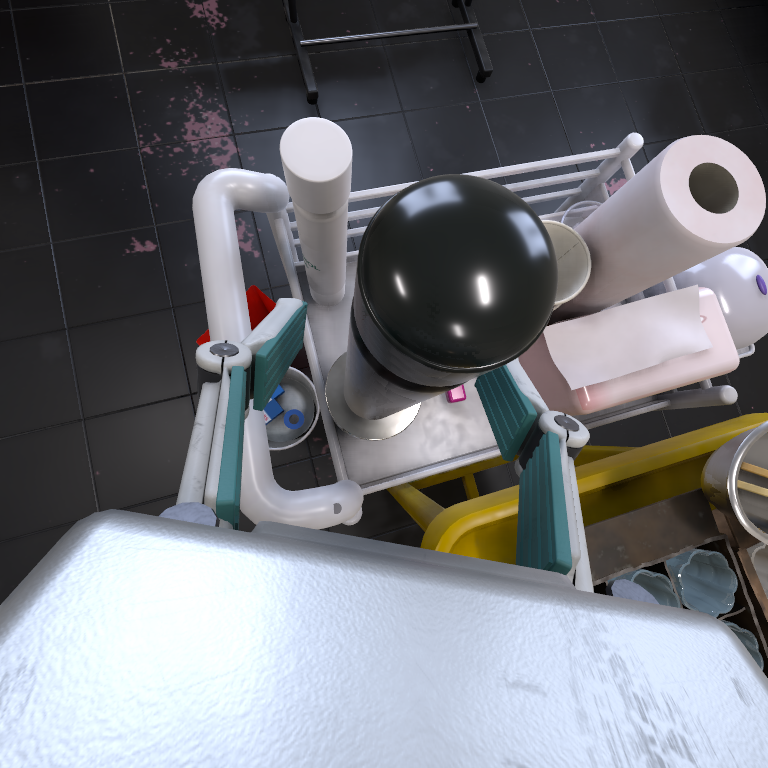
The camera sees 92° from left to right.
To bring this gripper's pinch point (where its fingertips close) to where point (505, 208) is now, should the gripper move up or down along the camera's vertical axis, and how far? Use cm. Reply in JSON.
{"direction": "up", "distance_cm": 2.7}

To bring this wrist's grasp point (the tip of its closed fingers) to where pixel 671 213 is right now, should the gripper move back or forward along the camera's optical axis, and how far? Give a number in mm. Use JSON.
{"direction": "forward", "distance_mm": 73}

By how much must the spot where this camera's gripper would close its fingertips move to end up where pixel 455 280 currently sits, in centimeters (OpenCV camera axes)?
(1.0, -1.0, -9.6)

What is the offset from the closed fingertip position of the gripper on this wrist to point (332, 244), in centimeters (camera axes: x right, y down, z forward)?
(-4.8, -10.5, 13.8)

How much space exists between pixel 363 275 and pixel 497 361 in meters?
0.036

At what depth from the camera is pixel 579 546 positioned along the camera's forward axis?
85 mm

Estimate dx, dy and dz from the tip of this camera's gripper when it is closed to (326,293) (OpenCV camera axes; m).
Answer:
(-0.069, -0.088, 0.238)

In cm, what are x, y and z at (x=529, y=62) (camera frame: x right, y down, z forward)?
(54.4, -120.2, 138.8)

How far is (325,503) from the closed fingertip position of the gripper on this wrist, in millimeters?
154

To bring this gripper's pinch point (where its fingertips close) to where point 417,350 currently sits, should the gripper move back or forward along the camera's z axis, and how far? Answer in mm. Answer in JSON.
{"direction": "back", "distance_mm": 90}

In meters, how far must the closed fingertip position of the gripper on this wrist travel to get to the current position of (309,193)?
0.141

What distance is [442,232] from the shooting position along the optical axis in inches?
3.03

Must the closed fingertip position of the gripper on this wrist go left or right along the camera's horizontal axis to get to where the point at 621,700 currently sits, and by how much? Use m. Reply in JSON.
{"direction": "right", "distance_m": 0.023}

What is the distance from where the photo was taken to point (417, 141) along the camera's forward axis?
4.216ft

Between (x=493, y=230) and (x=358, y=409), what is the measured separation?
19.3 centimetres

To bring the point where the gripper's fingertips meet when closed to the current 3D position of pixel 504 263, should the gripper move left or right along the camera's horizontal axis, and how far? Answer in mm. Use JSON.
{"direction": "right", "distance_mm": 20}

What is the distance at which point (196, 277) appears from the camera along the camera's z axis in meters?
1.129

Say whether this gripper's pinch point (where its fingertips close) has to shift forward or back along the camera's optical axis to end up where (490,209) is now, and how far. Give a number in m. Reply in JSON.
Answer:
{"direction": "back", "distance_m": 0.092}

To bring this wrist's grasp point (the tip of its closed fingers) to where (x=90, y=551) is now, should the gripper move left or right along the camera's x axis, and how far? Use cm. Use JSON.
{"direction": "left", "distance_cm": 4.0}

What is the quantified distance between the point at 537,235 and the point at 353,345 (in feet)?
0.216
